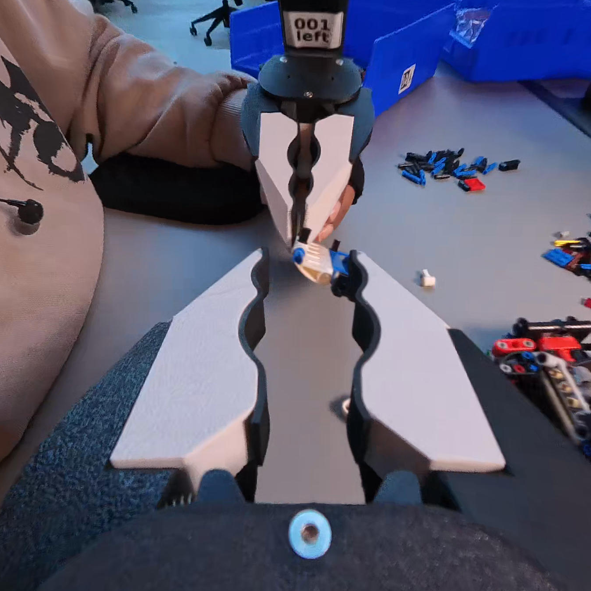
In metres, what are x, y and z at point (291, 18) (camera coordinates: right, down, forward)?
(-0.002, -0.181, 0.227)

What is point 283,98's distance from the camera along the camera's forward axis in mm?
237

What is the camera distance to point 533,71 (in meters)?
0.549

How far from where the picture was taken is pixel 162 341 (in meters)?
0.090

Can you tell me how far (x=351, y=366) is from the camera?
232 mm

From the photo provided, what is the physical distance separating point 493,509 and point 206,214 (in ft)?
1.025

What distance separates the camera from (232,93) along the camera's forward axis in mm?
339

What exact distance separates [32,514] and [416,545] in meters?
0.058

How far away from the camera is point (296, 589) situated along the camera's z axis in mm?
45

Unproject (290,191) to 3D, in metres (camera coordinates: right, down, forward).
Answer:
(-0.002, -0.062, 0.210)

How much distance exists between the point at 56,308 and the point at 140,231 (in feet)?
0.356

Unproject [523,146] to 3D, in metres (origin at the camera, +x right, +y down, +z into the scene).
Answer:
(0.282, -0.185, 0.419)

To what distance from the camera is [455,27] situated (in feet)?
2.024

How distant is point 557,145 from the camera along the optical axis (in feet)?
1.376

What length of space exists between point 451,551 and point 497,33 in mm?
679

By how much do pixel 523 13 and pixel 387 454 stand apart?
0.672 m

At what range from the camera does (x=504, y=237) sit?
1.019 feet
